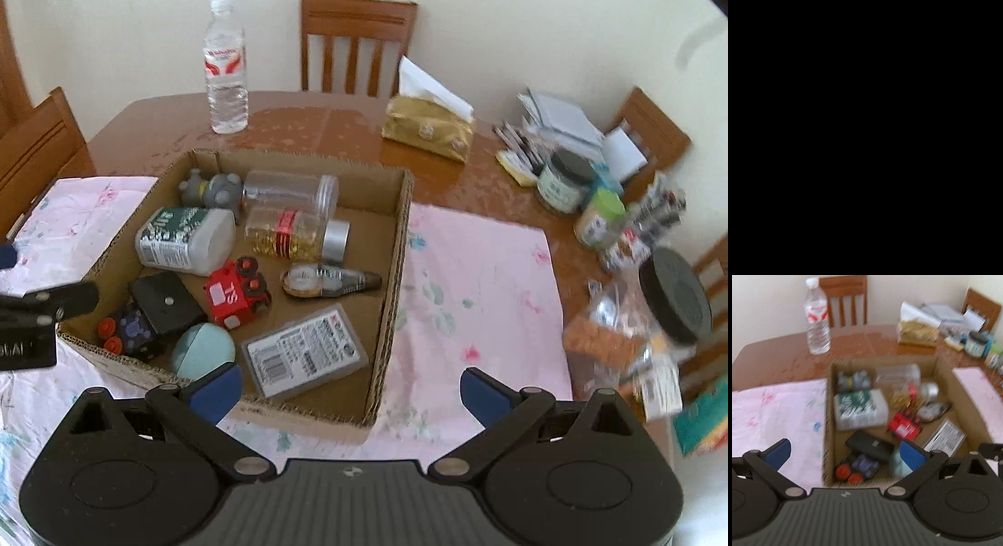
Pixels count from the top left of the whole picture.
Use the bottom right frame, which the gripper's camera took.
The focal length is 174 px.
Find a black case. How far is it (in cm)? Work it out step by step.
Location: (869, 448)
Endpoints: (849, 437), (890, 455)
Apparent size = √((890 - 849)² + (455 - 437)²) = 45 px
Actual size ≈ 6.6 cm
Distance = focal length · actual size / apparent size = 174 · 6.6 / 45 = 25.5 cm
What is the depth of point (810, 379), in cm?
42.1
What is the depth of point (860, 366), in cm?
35.0
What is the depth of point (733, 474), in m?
0.064
